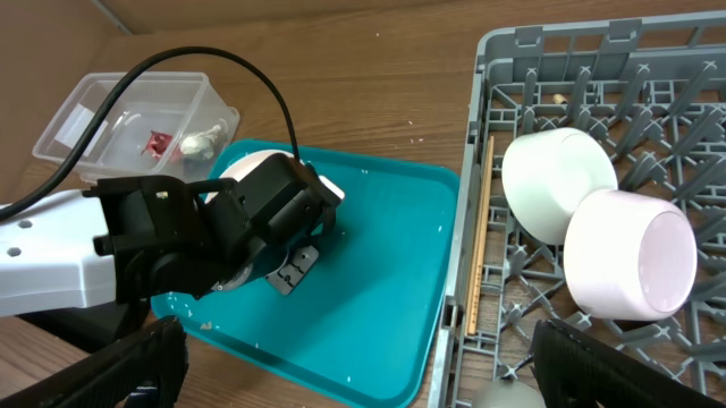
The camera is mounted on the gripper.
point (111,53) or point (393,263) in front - point (393,263)
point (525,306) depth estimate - 387mm
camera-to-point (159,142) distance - 648mm
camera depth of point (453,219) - 459mm
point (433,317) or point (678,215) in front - point (678,215)
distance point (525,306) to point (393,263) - 156mm
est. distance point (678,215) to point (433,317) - 244mm
